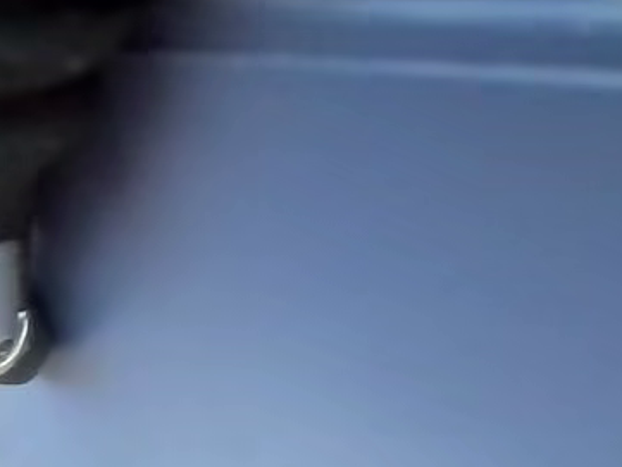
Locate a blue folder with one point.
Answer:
[397,292]

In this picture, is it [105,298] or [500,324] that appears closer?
[500,324]

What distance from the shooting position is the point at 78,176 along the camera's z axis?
0.316ft

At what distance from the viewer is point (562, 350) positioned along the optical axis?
83 millimetres

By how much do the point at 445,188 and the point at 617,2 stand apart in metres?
0.029

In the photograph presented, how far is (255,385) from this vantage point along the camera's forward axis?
10.2cm

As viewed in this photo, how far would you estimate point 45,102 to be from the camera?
0.076m

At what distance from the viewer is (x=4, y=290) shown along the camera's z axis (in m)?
0.098

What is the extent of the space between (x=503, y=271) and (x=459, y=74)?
0.028 metres

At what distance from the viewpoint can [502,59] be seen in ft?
0.235

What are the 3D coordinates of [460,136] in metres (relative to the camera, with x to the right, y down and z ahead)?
(0.020, -0.013, 0.076)

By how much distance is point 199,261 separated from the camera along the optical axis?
0.096 metres

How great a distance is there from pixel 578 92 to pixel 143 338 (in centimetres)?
8.4

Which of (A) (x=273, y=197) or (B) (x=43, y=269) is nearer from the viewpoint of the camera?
(A) (x=273, y=197)

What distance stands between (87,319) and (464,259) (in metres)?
0.075

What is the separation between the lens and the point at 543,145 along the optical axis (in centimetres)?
7.4

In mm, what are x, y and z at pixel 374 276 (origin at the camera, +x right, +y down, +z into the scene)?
(10, 7, 86)
